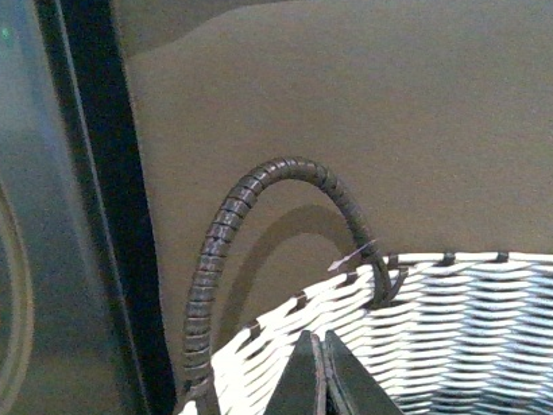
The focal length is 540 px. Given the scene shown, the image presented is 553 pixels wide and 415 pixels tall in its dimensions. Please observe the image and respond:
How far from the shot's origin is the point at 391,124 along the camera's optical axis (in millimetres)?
294

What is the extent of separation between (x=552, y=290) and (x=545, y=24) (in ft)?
0.520

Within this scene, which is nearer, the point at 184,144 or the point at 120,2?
the point at 120,2

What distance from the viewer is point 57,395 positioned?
0.352 m

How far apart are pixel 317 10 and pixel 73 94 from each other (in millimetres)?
132

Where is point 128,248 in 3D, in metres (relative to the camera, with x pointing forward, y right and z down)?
(0.342, -0.095, 0.026)

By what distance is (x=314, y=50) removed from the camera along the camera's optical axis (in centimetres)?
27.5

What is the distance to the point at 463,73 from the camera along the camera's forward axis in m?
0.282

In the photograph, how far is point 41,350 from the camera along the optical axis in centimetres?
33.6

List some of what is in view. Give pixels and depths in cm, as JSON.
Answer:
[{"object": "basket", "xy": [529, 337], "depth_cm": 34.9}]

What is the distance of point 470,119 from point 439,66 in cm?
3.5

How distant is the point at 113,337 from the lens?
1.112 ft

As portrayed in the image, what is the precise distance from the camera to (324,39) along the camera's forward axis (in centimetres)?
27.2

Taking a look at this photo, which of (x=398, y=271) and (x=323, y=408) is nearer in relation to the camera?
(x=323, y=408)

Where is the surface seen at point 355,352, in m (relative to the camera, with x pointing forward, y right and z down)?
(0.330, 0.049, 0.090)

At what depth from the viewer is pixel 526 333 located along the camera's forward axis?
348mm

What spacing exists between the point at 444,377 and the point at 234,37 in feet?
0.856

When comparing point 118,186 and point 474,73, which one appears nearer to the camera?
point 474,73
